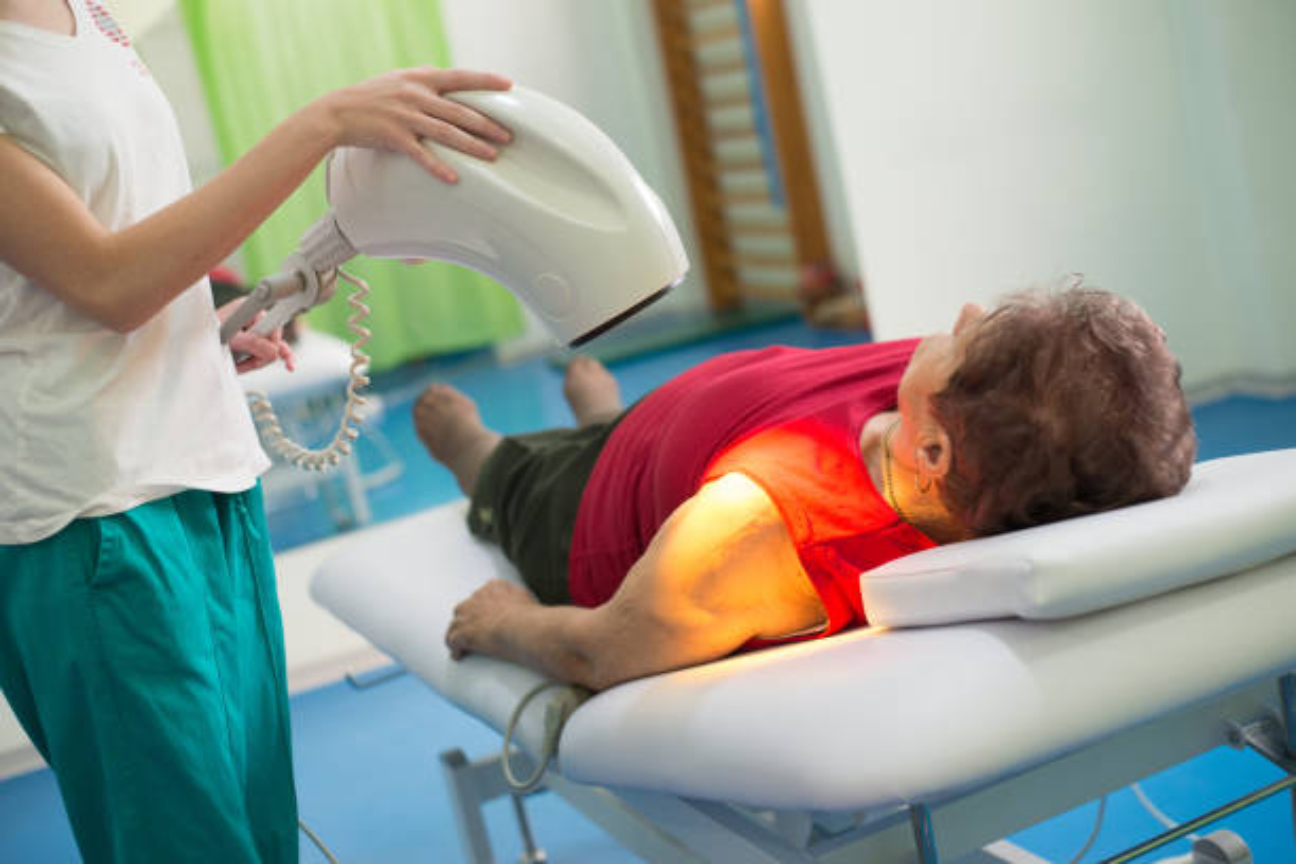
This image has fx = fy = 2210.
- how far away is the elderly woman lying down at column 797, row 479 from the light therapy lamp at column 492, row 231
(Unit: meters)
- About 0.44 meters
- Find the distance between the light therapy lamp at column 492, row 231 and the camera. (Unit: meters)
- About 1.94 meters
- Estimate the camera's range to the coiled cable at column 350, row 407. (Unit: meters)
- About 2.24 meters
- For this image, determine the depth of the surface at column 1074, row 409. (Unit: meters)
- About 2.01 meters
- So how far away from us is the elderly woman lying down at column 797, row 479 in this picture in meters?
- About 2.19 meters
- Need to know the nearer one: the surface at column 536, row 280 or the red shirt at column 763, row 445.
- The surface at column 536, row 280
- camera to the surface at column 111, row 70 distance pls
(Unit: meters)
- About 1.96 meters
